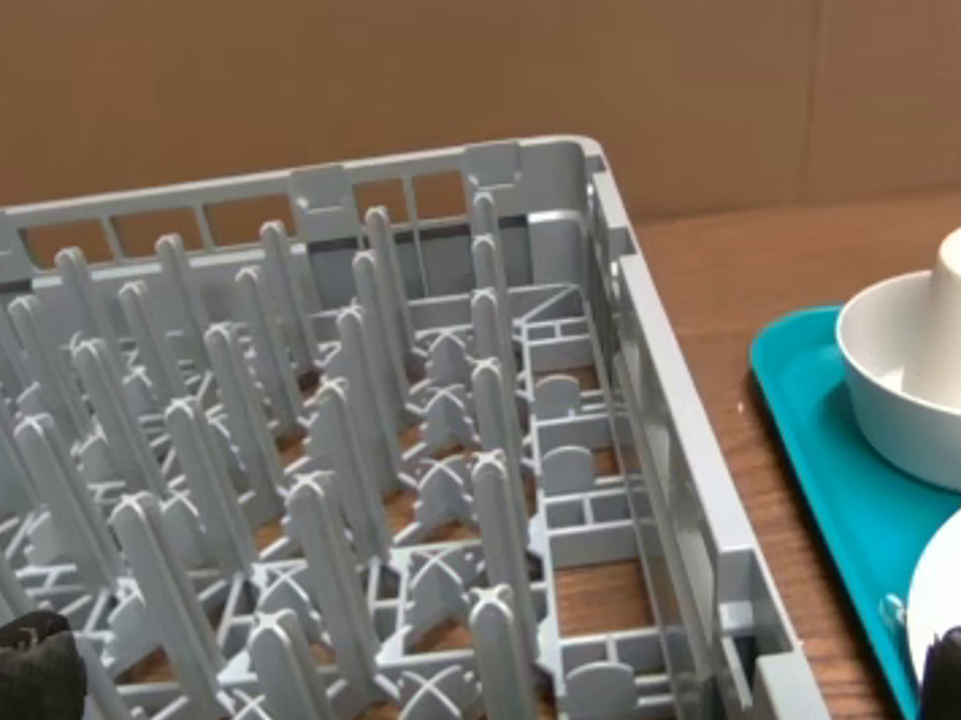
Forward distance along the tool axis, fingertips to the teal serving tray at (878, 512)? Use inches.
7.9 in.
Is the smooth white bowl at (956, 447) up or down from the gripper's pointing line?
Down.
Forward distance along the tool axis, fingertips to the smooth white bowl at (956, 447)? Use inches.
7.8 in.
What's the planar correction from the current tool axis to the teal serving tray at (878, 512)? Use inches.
Right: 5.6 in, down: 5.1 in.
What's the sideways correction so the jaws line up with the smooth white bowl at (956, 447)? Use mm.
Right: 163 mm.
